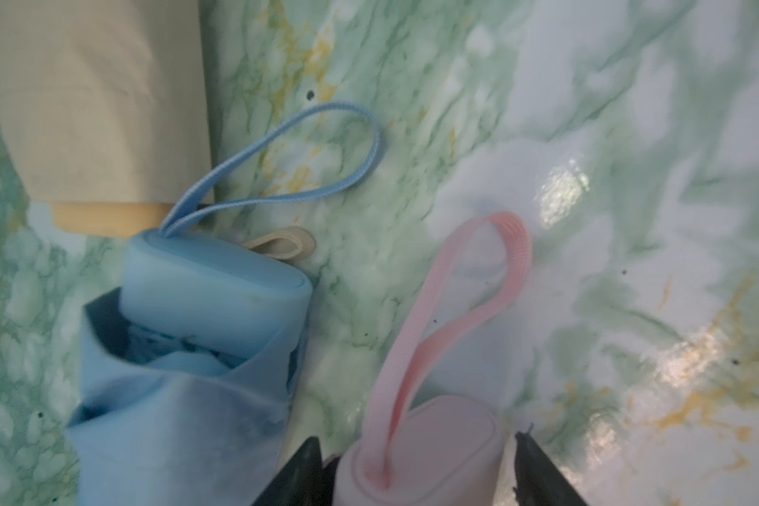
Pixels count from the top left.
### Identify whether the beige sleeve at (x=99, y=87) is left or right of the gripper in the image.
My answer: left.

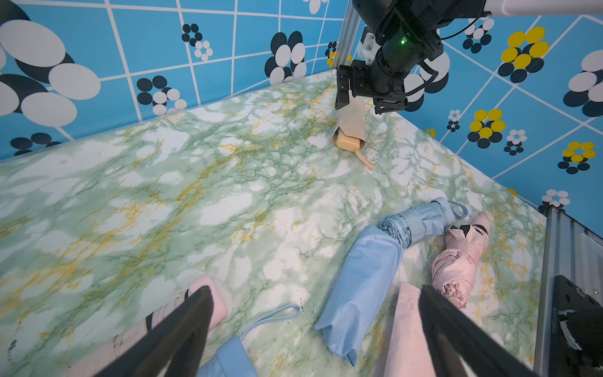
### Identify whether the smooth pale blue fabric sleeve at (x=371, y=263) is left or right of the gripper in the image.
My answer: right.

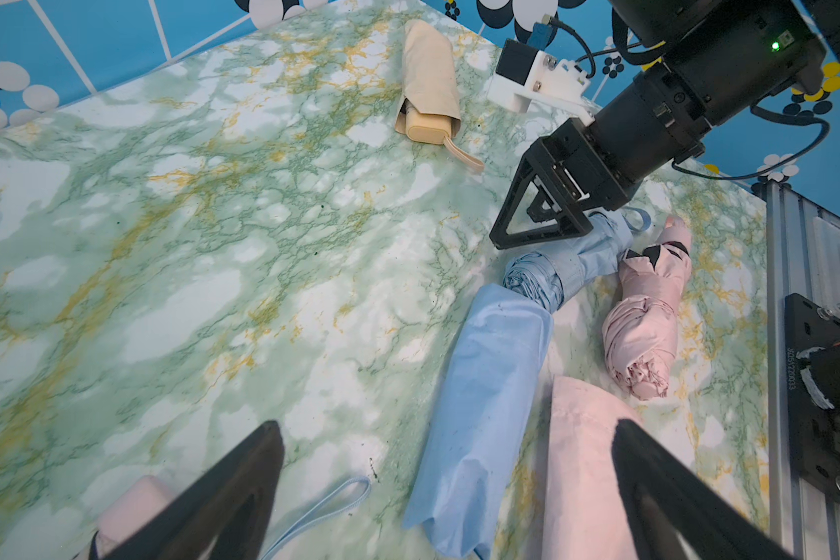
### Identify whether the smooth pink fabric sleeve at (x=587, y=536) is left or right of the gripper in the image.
My answer: right.

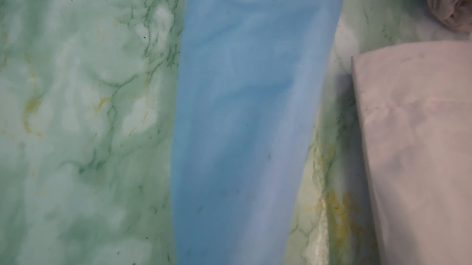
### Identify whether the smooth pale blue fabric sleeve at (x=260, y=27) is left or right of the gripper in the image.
My answer: right.

